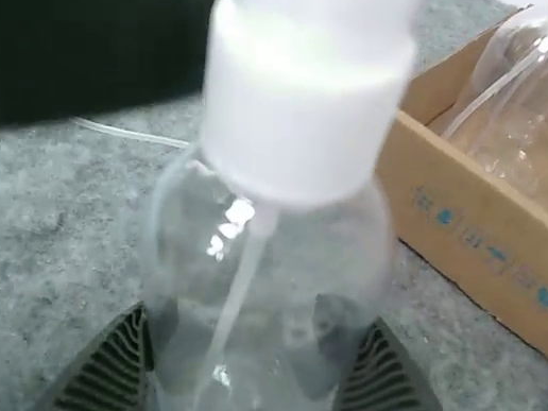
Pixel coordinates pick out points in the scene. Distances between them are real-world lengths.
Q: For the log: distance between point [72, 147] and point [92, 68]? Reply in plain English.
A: Point [92, 68] lies at a distance from point [72, 147] of about 12.5 centimeters.
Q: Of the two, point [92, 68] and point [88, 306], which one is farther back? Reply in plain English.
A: Comparing point [92, 68] with point [88, 306], the object at greater depth is point [88, 306].
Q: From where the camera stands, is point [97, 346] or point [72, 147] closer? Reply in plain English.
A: Looking at point [97, 346] and point [72, 147], what sits nearer the lens is point [97, 346].
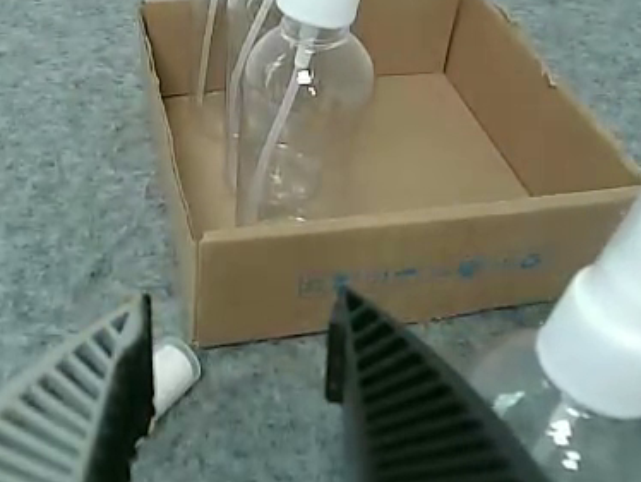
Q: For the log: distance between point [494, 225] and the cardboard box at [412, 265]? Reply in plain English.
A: The cardboard box at [412, 265] lies at a distance from point [494, 225] of about 2.9 centimeters.
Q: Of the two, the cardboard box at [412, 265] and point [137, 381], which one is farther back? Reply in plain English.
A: Comparing the cardboard box at [412, 265] with point [137, 381], the object at greater depth is the cardboard box at [412, 265].
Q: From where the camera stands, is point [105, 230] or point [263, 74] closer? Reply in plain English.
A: Looking at point [105, 230] and point [263, 74], what sits nearer the lens is point [263, 74].
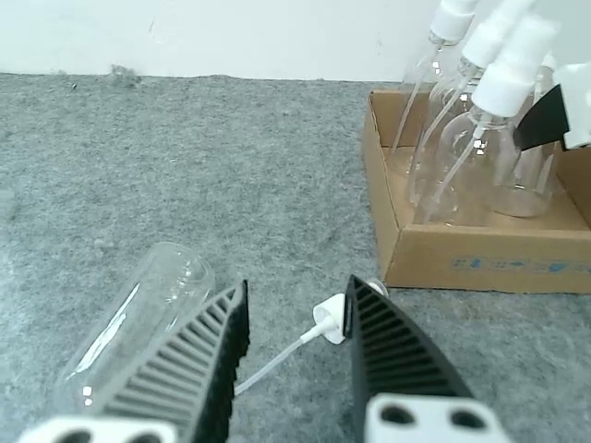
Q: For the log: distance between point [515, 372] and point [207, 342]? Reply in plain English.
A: Point [207, 342] lies at a distance from point [515, 372] of about 19.9 centimeters.
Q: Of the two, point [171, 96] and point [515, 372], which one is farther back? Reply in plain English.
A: Comparing point [171, 96] with point [515, 372], the object at greater depth is point [171, 96].
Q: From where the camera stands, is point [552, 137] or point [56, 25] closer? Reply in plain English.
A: Looking at point [552, 137] and point [56, 25], what sits nearer the lens is point [552, 137].
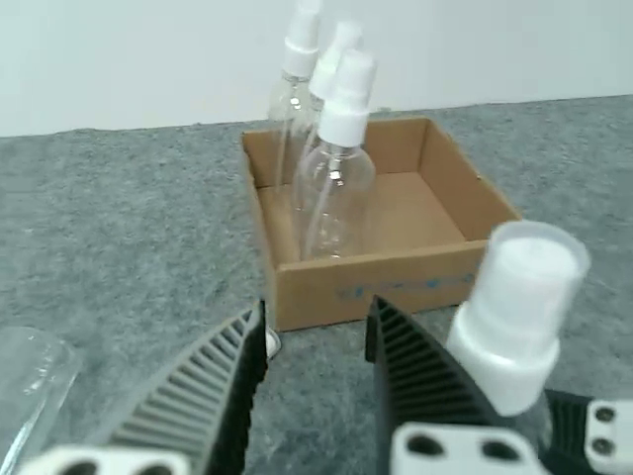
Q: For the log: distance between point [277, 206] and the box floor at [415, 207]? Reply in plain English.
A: The box floor at [415, 207] lies at a distance from point [277, 206] of about 11.3 centimeters.
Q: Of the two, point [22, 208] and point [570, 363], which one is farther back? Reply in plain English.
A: Comparing point [22, 208] with point [570, 363], the object at greater depth is point [22, 208].
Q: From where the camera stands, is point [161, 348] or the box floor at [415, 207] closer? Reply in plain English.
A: Looking at point [161, 348] and the box floor at [415, 207], what sits nearer the lens is point [161, 348].
